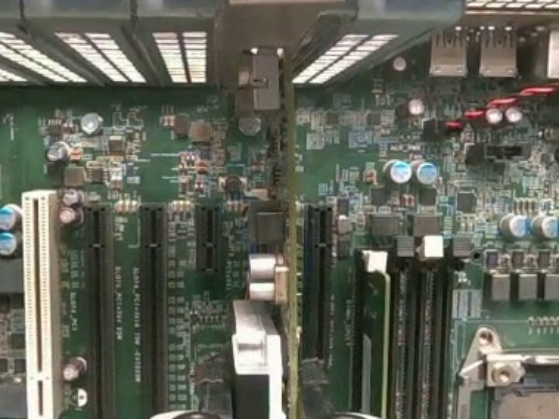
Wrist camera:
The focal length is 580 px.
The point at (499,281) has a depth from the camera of 228 mm.
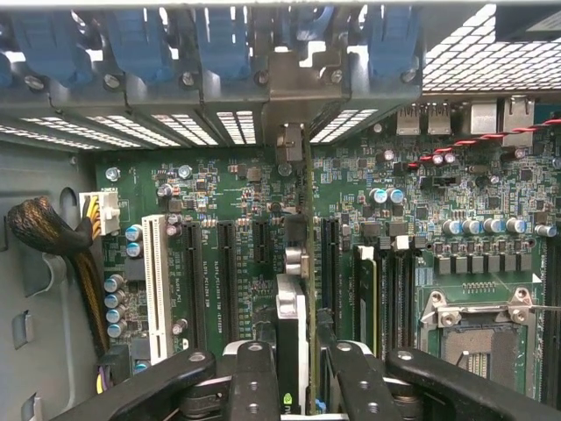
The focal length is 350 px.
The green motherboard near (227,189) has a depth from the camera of 204 mm.
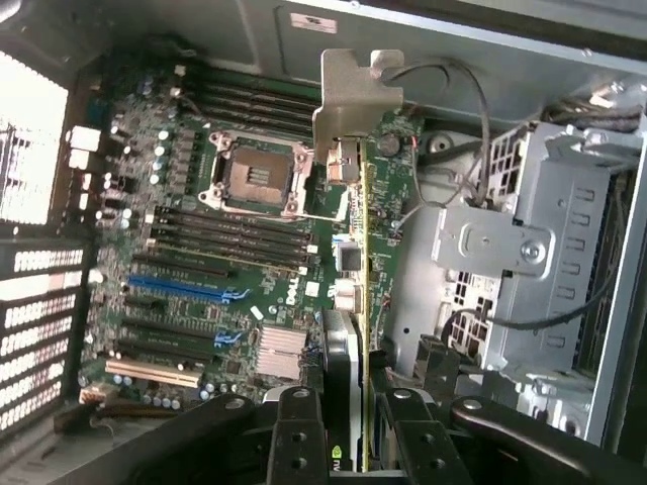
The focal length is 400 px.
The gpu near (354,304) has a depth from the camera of 149 mm.
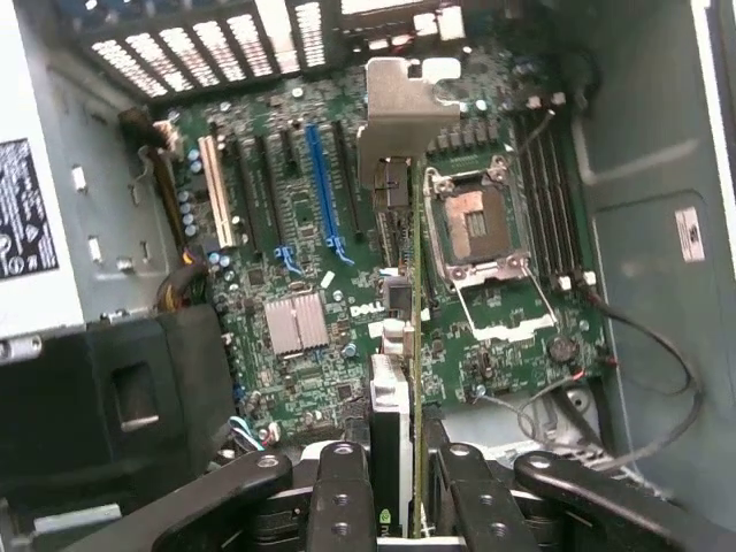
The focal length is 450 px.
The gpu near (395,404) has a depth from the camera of 131 mm.
